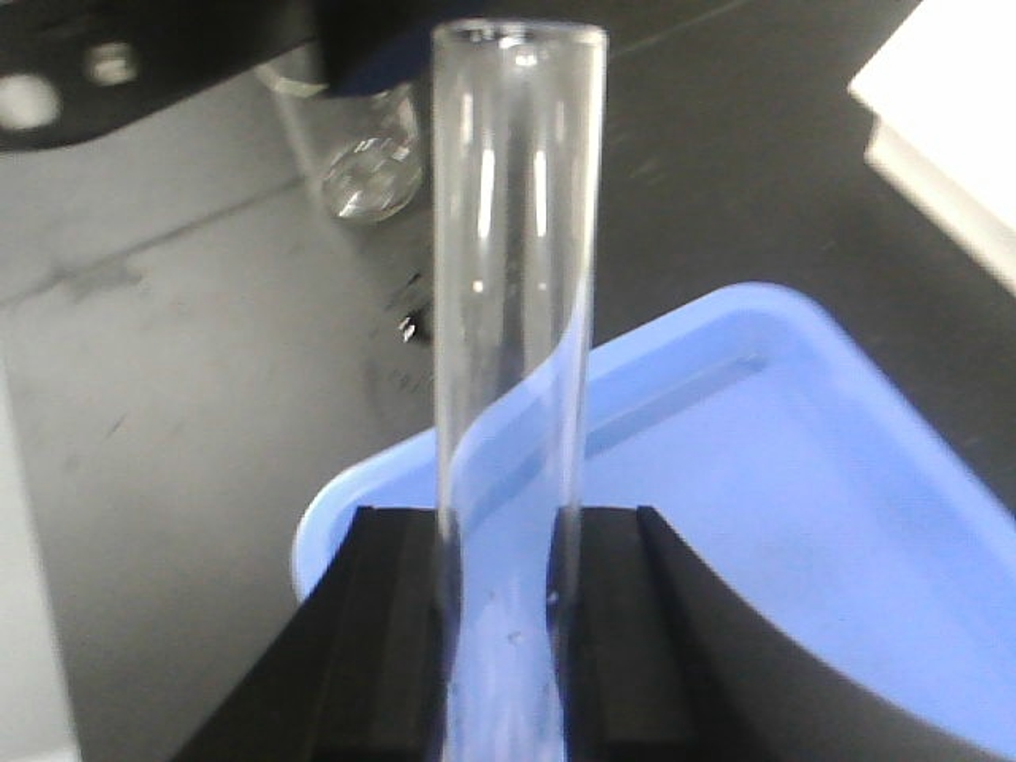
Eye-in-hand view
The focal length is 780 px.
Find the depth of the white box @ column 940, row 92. roughly 426 mm
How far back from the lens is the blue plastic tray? roughly 374 mm
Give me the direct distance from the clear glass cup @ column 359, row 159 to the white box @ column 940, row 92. roughly 315 mm
